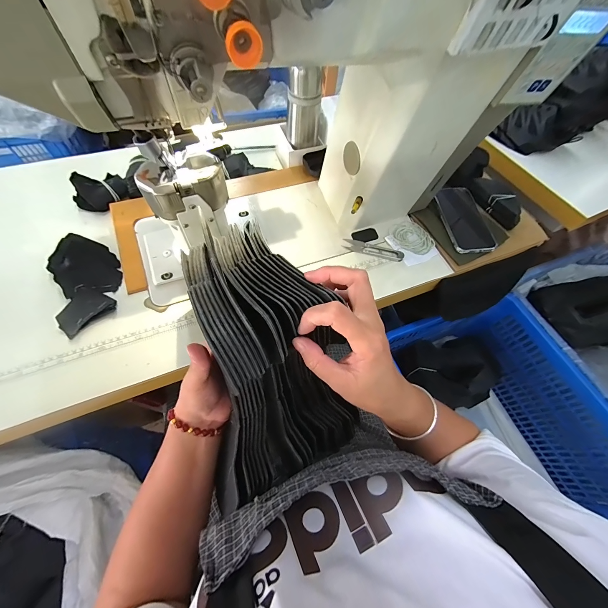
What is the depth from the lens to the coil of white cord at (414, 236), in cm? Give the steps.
Opposite edges: (397, 224), (426, 253)
Physical size parallel to the image plane ≈ 8.2 cm
Size in pixels = sqrt((426 - 397)^2 + (253 - 224)^2) = 41 px
Focal length ≈ 270 px
Depth = focal length * physical size / size in pixels = 270 * 8.2 / 41 = 54.0 cm
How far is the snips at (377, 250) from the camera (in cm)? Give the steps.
Opposite edges: (343, 242), (403, 258)
Physical size parallel to the image plane ≈ 12.0 cm
Size in pixels = sqrt((403 - 343)^2 + (258 - 242)^2) = 62 px
Depth = focal length * physical size / size in pixels = 270 * 12.0 / 62 = 52.3 cm
